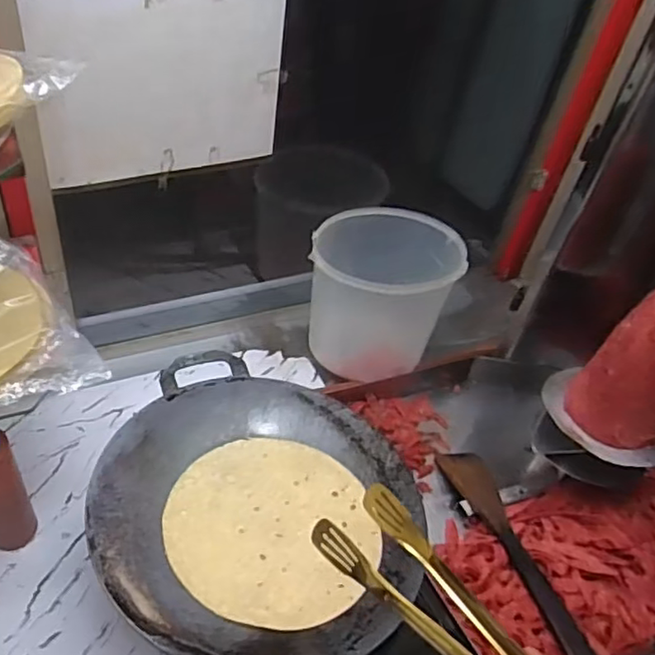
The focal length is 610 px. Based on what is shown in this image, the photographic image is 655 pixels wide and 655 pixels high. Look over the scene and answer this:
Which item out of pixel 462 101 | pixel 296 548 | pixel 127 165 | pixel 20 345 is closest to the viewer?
pixel 20 345

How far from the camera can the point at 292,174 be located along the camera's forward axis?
1021 millimetres

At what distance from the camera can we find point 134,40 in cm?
65.3

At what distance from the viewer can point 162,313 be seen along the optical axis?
39.56 inches

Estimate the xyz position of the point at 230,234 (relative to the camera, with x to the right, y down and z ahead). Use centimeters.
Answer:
(-19.9, -17.9, 120.0)

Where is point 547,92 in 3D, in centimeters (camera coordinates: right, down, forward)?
(30.1, -33.8, 102.9)

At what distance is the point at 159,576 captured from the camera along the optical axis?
0.538 metres

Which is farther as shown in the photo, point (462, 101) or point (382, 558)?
point (462, 101)

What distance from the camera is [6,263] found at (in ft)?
1.978

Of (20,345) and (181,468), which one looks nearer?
(20,345)

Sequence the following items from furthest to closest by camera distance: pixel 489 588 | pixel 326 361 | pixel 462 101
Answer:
pixel 462 101
pixel 326 361
pixel 489 588

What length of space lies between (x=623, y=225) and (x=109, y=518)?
724mm

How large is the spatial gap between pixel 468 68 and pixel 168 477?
88.5cm

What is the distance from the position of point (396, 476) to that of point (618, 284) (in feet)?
1.528

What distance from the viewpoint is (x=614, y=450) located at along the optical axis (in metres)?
0.672

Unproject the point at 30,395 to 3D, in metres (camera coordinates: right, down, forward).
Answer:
(-0.274, 0.062, 0.512)

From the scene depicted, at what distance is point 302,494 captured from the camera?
0.638 m

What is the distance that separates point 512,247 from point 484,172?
0.158m

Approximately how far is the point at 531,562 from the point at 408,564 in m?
0.159

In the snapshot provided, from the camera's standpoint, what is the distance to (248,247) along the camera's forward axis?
116.5 cm

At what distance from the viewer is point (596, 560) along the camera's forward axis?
0.683 m

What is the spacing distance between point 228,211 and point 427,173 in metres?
0.387

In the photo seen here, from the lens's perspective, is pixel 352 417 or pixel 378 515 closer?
pixel 378 515
